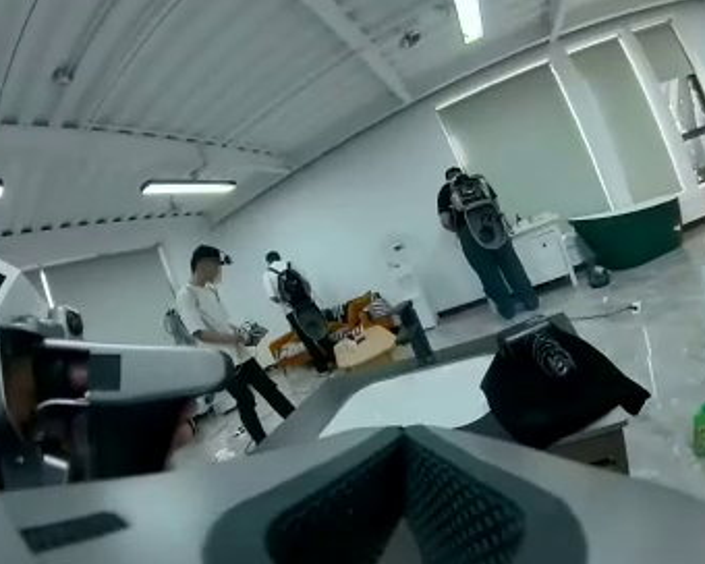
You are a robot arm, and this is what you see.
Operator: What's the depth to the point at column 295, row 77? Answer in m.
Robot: 2.60 m.
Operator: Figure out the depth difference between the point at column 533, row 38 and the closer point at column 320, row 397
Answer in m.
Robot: 1.63 m.
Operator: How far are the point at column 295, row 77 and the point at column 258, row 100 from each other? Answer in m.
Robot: 0.42 m.
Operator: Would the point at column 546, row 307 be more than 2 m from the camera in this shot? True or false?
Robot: True.
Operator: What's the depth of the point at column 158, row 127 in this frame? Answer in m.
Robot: 2.46 m.
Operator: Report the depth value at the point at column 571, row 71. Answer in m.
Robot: 2.76 m.
